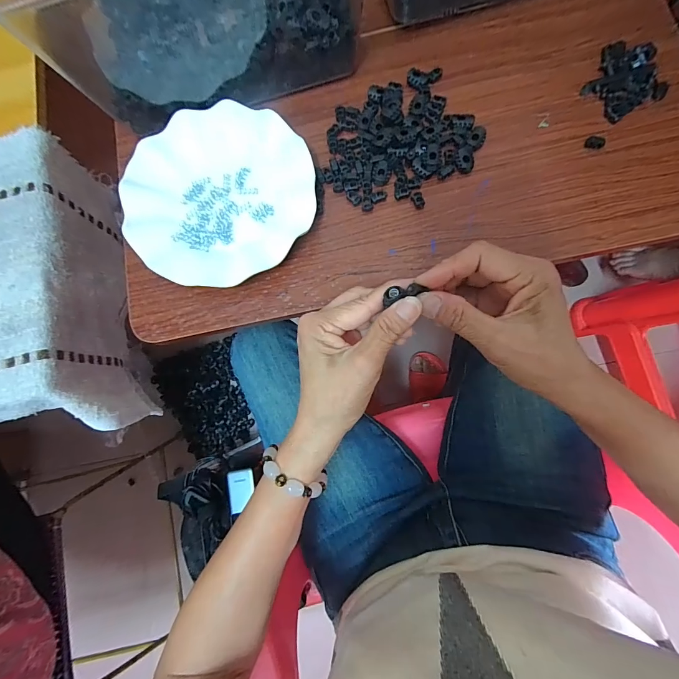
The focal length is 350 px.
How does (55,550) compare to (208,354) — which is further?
(208,354)

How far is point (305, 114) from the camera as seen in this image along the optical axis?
0.362 m

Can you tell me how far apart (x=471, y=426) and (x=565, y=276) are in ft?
1.863

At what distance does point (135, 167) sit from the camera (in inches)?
13.62

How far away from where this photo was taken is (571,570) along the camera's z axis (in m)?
0.312

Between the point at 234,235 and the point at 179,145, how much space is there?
0.109 m

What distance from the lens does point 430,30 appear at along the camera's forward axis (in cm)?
36.2

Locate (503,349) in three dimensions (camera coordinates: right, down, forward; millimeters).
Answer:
(104, 6, 223)

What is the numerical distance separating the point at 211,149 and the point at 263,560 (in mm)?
377

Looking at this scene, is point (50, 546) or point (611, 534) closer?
point (611, 534)

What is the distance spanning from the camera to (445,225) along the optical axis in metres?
0.332

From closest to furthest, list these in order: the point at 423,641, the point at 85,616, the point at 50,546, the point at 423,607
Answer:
the point at 423,641 → the point at 423,607 → the point at 50,546 → the point at 85,616

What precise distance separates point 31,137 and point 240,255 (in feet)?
1.076

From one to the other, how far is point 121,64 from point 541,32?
0.435 meters

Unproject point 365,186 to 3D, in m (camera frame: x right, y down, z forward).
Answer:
(0.025, -0.149, 0.339)

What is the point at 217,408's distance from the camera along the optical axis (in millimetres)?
819

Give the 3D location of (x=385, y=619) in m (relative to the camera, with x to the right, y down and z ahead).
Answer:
(0.034, 0.208, 0.259)

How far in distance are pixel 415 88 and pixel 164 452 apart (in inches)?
30.61

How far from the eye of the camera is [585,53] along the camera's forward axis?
34.2 cm

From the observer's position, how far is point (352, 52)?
0.348m

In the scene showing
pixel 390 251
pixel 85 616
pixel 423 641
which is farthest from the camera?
pixel 85 616

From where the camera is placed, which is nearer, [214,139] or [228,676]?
[228,676]

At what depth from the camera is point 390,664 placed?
218 mm
